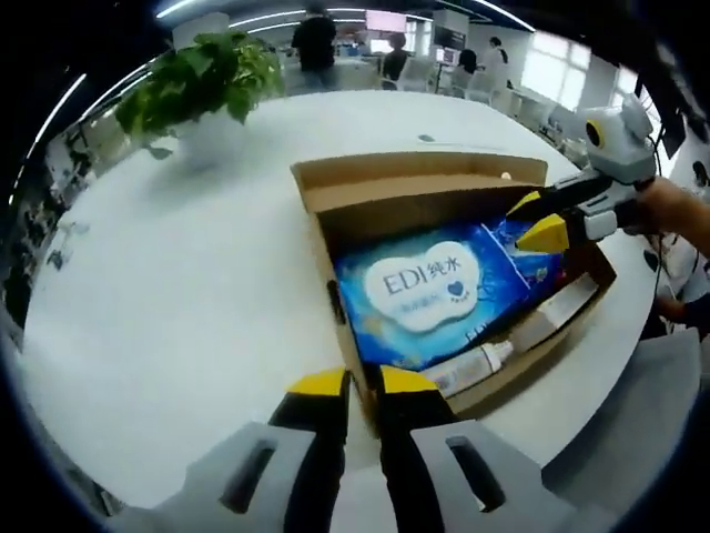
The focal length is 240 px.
[request] Please report the distance between the lens and the white tube near <472, 364>.
[reply] 6.3in
[request] Please report the distance between the lens and the brown shoe box near <333, 239>.
[reply] 7.6in
[request] Please report the distance between the lens and the surface at <347, 454>.
[reply] 5.5in
[request] Please report the distance between the lens and the surface at <296, 94>.
[reply] 89.4in
[request] Please report the distance between the lens and the surface at <263, 394>.
[reply] 6.5in
[request] Please report the distance between the lens and the surface at <183, 267>.
[reply] 9.5in
